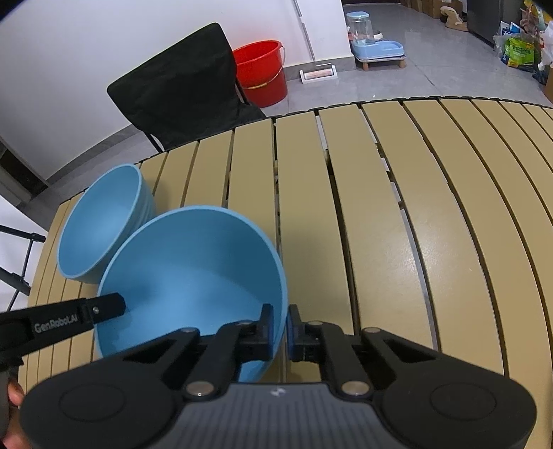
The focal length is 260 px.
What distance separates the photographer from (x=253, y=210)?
0.899 ft

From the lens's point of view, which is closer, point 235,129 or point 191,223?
point 191,223

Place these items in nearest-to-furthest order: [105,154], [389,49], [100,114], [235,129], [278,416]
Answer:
[278,416] < [235,129] < [389,49] < [100,114] < [105,154]

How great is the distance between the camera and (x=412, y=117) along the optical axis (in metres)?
0.287

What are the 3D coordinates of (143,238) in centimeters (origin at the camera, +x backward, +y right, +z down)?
(-17.6, -9.7, 0.9)

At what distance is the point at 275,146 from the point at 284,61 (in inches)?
50.67

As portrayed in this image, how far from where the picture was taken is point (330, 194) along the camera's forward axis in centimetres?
25.5

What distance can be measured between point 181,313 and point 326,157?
220 mm

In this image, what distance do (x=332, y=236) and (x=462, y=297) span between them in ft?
0.413

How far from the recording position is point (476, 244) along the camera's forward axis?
187mm

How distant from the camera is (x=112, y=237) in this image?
0.308 metres

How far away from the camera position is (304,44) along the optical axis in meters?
1.210

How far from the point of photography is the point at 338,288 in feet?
0.667

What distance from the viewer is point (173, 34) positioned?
1.122 metres

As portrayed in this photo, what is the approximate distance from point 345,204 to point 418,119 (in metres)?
0.166

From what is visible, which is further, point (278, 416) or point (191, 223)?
point (191, 223)

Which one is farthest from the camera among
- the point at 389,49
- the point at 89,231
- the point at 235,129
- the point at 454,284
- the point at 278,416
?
the point at 389,49

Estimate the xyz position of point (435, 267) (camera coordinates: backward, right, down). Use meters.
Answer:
(-0.187, 0.131, 0.033)

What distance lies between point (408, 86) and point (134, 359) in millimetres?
1499

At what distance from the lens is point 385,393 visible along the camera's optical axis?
0.161 feet

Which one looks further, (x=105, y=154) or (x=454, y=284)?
(x=105, y=154)

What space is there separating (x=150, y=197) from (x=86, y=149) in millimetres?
2214

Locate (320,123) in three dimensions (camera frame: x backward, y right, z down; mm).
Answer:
(-322, 56, -133)
